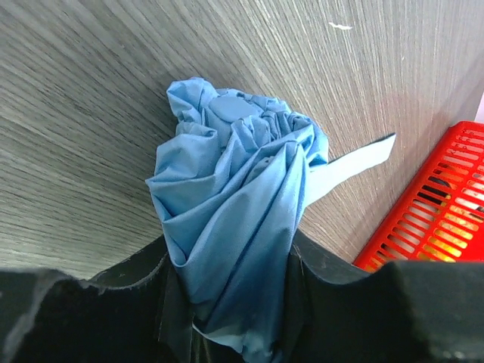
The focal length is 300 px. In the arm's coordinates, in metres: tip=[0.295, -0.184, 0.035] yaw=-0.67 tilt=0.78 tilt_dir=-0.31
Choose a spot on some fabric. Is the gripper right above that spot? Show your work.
Fabric: at (240, 170)
Spot straight below the gripper: (206, 197)
Error right in the image ≈ -0.020 m (as if seen from straight overhead; perspective puts the point's pixel right of the landing spot)
Error up in the image ≈ 0.051 m
Image right, in the arm's axes = (cos(yaw), sin(yaw)) = (cos(-0.67), sin(-0.67)) = (0.784, -0.621)
Image up, in the arm's axes = (-sin(yaw), cos(yaw)) = (0.621, 0.784)
Move = error right × image right + error up × image up = -0.020 × (0.784, -0.621) + 0.051 × (0.621, 0.784) = (0.016, 0.052) m
Target = tip + move = (0.295, -0.184) + (0.016, 0.052) = (0.311, -0.132) m
Length of the move = √(0.016² + 0.052²) = 0.054 m
Lined up (within 0.02 m)? 0.054 ≥ 0.02, so no
